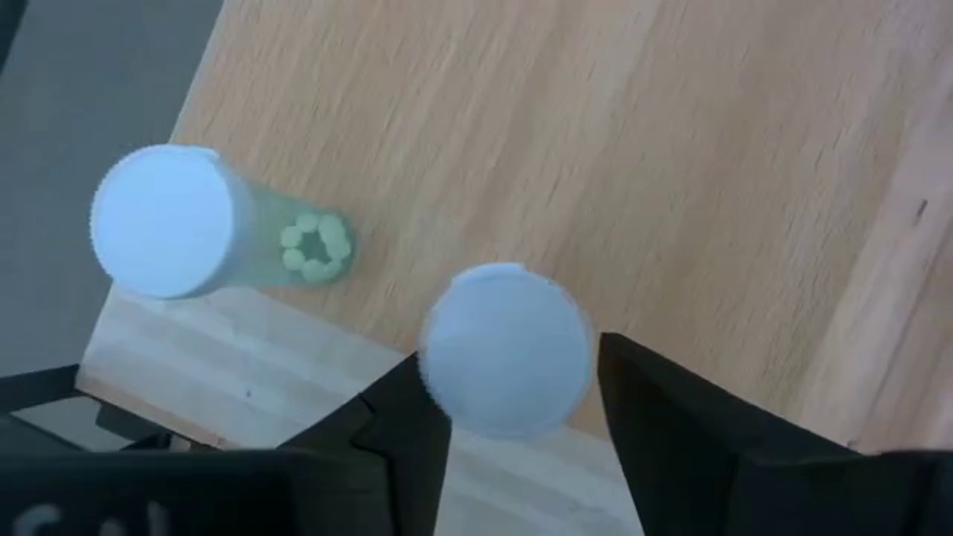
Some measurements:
Operator: If a strip of tape covers one side edge of the picture far enough to hide the green bottle near 201,231 but not the white-capped bottle near 504,353, which edge is it on: right or left?
Options: right | left
Robot: left
Operator: If you faced the camera, which of your ears, right or left, would be farther from the green bottle near 201,231?
Options: left | right
Robot: left
